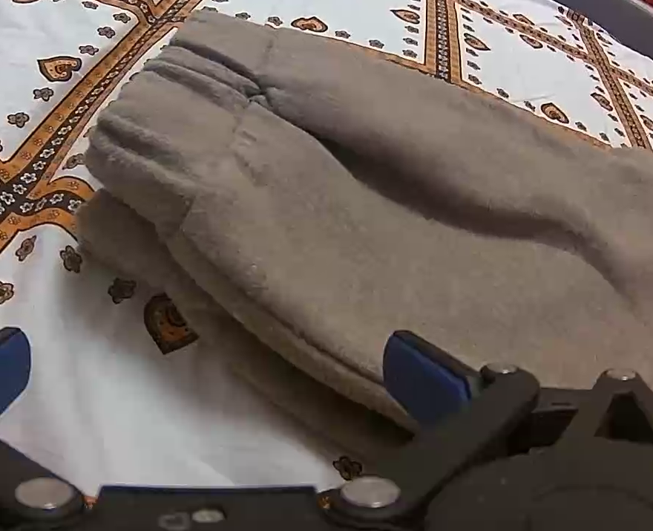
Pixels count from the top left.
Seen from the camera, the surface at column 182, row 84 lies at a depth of 21 centimetres.
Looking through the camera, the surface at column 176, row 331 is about 20 centimetres away.
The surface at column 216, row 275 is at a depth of 17 centimetres.
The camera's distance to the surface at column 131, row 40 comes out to 31 centimetres.
